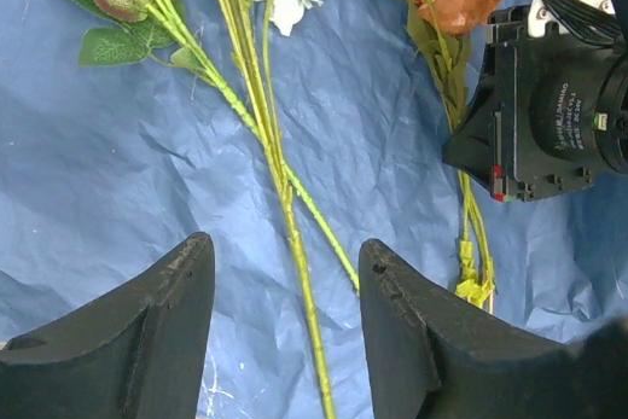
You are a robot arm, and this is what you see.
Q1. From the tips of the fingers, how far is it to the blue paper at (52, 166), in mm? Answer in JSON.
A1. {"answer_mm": 189}

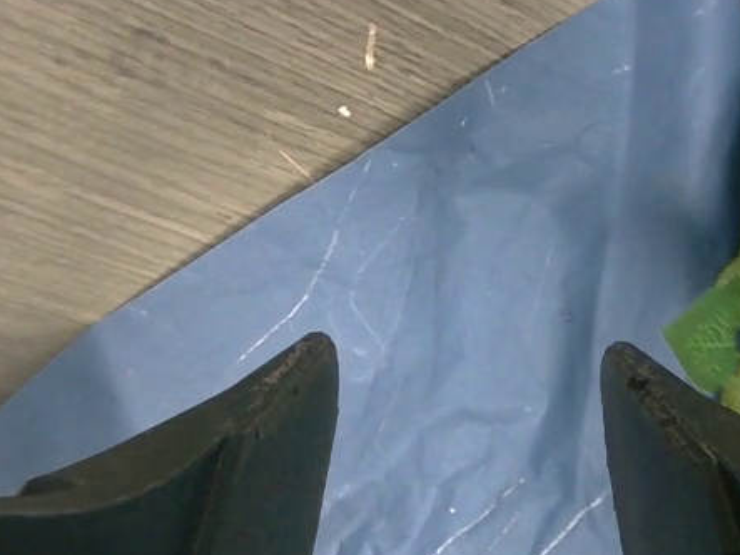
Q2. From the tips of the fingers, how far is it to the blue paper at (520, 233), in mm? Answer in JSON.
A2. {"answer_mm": 65}

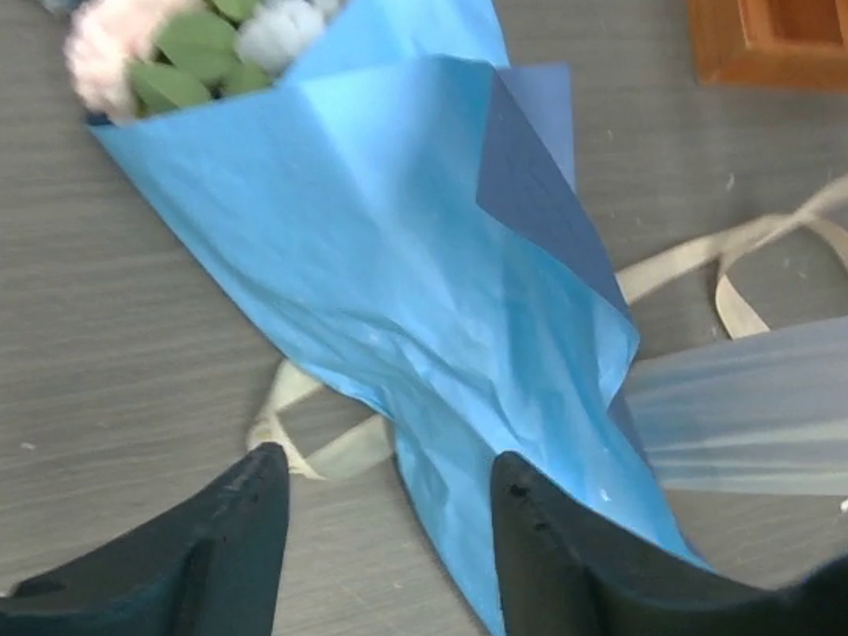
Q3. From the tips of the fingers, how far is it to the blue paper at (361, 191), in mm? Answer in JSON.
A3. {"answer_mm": 151}

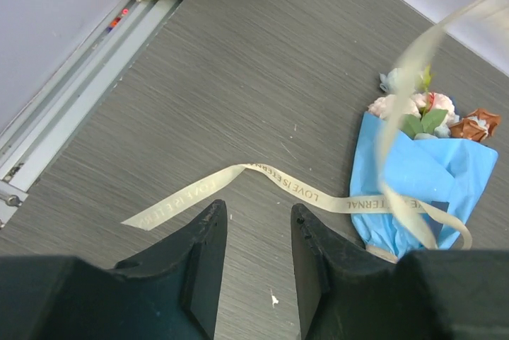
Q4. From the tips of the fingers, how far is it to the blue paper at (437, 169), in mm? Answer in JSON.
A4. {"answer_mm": 363}

